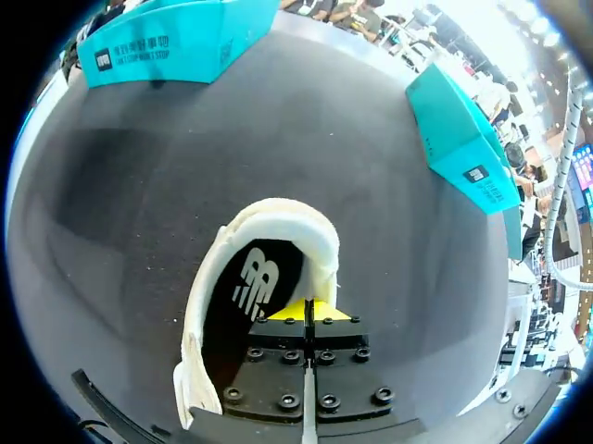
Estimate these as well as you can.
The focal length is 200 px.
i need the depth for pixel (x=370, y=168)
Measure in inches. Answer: 10.2in.
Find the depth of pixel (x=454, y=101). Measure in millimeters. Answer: 245mm.
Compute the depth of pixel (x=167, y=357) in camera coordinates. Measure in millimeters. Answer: 120mm.
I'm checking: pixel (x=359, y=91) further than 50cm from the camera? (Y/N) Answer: N.
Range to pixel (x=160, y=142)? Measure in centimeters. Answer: 16.5cm.
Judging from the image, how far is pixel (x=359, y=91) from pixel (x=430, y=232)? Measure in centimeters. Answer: 30.3cm.
